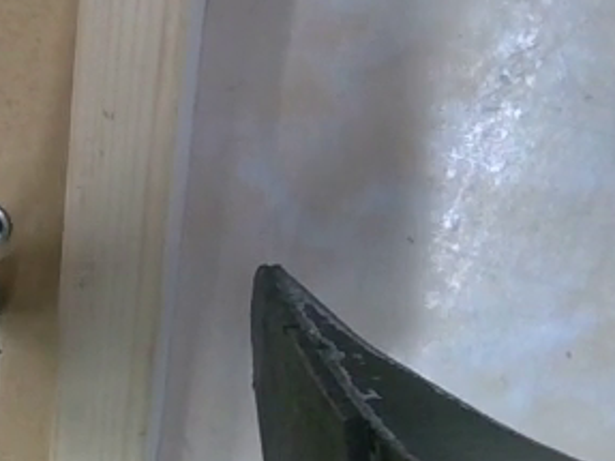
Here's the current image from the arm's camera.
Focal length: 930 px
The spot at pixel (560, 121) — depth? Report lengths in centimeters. About 14.6 cm from the camera.
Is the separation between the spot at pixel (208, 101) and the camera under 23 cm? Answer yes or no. yes
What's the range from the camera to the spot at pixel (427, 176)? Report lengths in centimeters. Its depth is about 14.9 cm.
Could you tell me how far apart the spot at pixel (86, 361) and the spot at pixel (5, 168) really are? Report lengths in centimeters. About 3.5 cm, straight-line.
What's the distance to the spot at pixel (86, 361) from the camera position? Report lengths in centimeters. 15.1 cm.
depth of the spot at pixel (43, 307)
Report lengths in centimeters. About 15.4 cm.
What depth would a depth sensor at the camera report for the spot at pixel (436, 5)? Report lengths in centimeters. Estimated at 14.0 cm.
